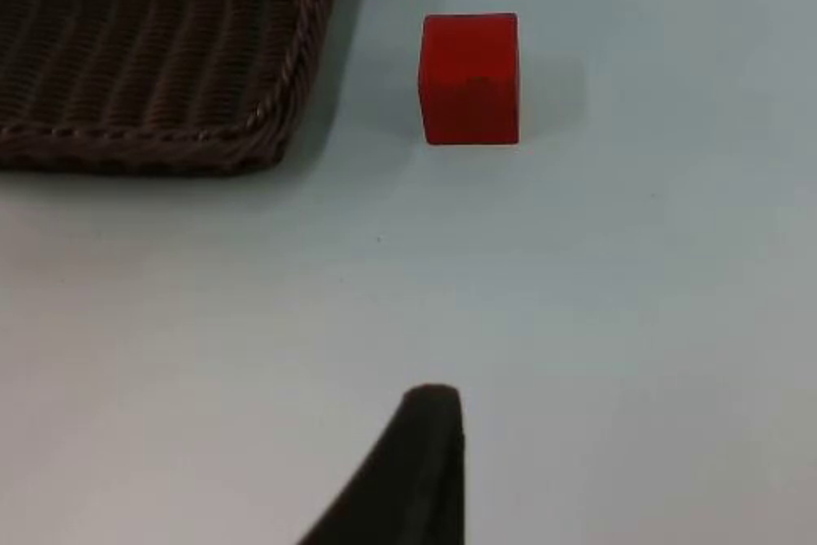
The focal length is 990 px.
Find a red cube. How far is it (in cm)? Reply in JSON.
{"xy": [469, 52], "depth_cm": 49.3}
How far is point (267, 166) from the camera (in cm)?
50.9
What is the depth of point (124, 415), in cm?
42.7
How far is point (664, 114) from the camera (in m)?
0.529
